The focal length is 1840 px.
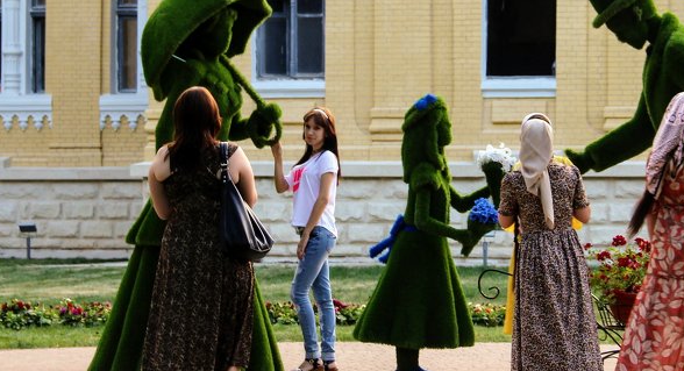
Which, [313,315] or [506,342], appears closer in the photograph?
[313,315]

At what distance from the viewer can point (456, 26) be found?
895 inches

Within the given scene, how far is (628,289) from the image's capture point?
11.7 m

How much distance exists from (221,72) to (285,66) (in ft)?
37.3

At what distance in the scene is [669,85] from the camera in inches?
449

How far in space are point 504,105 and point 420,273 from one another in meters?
11.4

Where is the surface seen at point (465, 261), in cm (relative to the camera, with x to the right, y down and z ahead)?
(150, 91, 2220)

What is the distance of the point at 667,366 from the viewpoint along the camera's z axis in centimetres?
1031

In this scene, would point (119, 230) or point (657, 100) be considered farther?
point (119, 230)

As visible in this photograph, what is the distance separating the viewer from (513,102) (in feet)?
74.4

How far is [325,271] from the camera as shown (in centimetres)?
1275

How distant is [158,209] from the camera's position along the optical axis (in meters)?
9.24

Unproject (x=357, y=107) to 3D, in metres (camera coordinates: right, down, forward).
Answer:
(0.20, -0.98, 23.03)

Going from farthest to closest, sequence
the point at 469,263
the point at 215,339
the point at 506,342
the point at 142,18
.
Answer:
the point at 142,18
the point at 469,263
the point at 506,342
the point at 215,339

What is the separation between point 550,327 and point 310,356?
115 inches

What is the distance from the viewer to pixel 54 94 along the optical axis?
2660cm

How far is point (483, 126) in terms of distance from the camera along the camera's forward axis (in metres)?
22.7

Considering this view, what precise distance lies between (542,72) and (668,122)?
41.1ft

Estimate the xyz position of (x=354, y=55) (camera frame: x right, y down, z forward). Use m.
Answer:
(0.15, -1.63, 23.01)

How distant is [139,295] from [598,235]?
11227mm

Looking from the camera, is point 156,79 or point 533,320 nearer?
point 533,320

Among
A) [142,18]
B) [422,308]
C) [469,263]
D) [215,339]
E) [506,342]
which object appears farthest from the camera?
[142,18]

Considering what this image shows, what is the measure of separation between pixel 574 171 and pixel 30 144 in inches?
683
